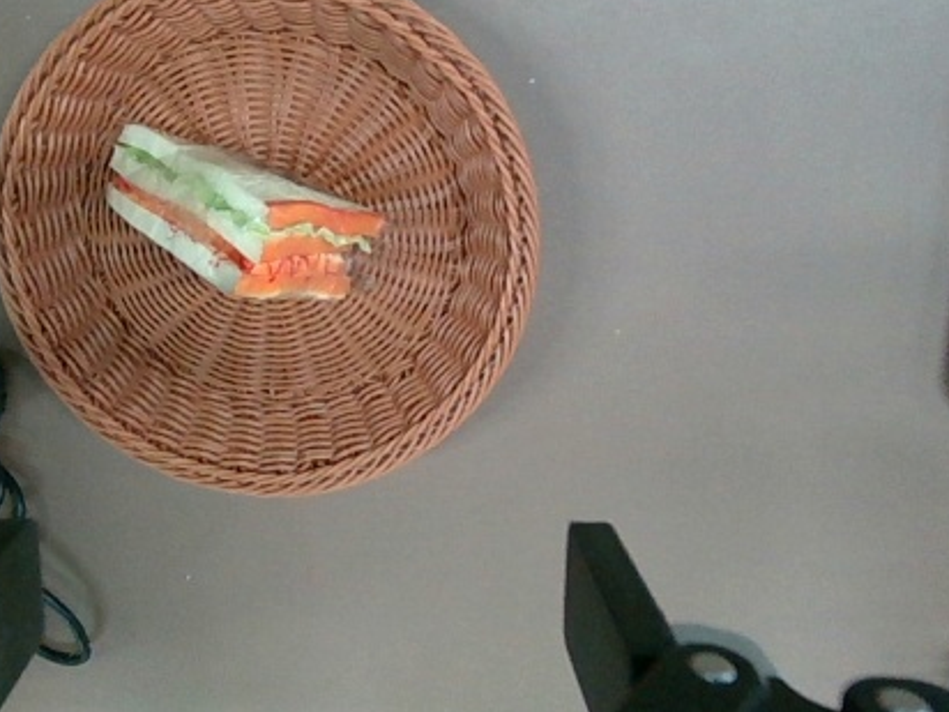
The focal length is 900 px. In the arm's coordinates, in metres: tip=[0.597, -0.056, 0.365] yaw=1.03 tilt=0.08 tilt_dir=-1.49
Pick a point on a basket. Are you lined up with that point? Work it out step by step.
Basket: at (268, 392)
Going straight down, the gripper lands at: (393, 210)
Offset right in the picture ≈ -0.076 m
Offset up in the picture ≈ -0.112 m
Picture right, in the arm's axes = (cos(yaw), sin(yaw)) = (cos(1.03), sin(1.03)) = (0.515, 0.857)
Picture up, in the arm's axes = (-sin(yaw), cos(yaw)) = (-0.857, 0.515)
Move = offset right * picture right + offset up * picture up = -0.076 * (0.515, 0.857) + (-0.112) * (-0.857, 0.515) = (0.057, -0.123) m
New position = tip + move = (0.597, -0.056) + (0.057, -0.123) = (0.654, -0.179) m
Distance to move = sqrt(0.057^2 + (-0.123)^2) = 0.136 m
Lined up (within 0.02 m)? 0.136 >= 0.02, so no
